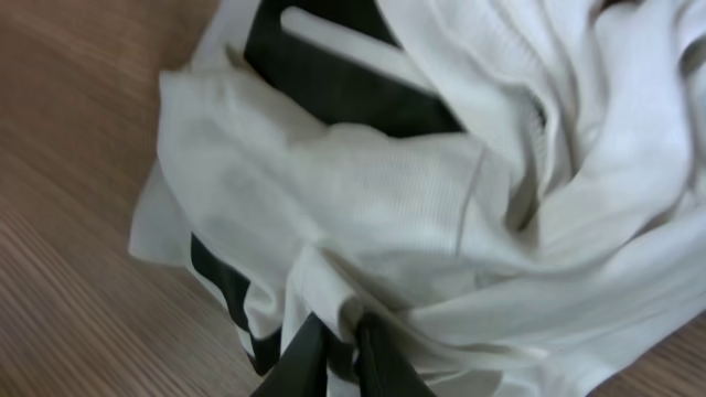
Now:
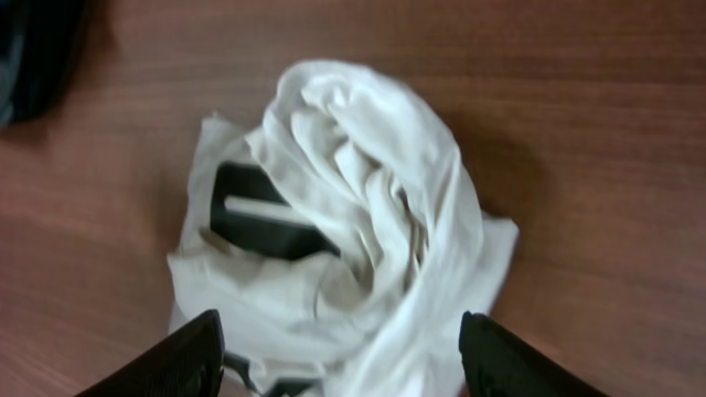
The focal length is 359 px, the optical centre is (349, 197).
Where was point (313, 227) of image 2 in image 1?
[435, 94]
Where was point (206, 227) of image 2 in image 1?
[238, 50]
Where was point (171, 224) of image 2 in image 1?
[179, 62]
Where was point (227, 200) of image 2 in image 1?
[288, 14]
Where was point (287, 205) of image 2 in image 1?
[394, 45]
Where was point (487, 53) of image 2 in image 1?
out of view
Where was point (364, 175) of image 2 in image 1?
[599, 7]
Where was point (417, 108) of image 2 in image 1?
out of view
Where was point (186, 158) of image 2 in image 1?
out of view
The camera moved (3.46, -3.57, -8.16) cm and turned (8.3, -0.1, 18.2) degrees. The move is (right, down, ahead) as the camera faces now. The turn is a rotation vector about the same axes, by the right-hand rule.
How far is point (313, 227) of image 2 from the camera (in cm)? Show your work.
In image 1: (435, 94)
Lens distortion: small
Without the rotation = (435, 94) rotated by (-8.3, 0.1, -18.2) degrees = (405, 127)
Disparity in y = 127 - 227 = -100 px
Pixels from centre = 127 - 197 = -70 px
Depth = (focal length * move down - pixels from centre * move ahead) / disparity = (359 * (-3.57) - (-70) * (-8.16)) / (-100) = (-1281.63 - 571.2) / (-100) = -1852.83 / (-100) = 18.5 cm
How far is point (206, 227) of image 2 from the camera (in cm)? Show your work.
In image 1: (238, 50)
Lens distortion: small
Without the rotation = (238, 50) rotated by (-8.3, 0.1, -18.2) degrees = (212, 146)
Disparity in y = 146 - 227 = -81 px
Pixels from centre = 146 - 197 = -51 px
Depth = (focal length * move down - pixels from centre * move ahead) / disparity = (359 * (-3.57) - (-51) * (-8.16)) / (-81) = (-1281.63 - 416.16) / (-81) = -1697.79 / (-81) = 21.0 cm
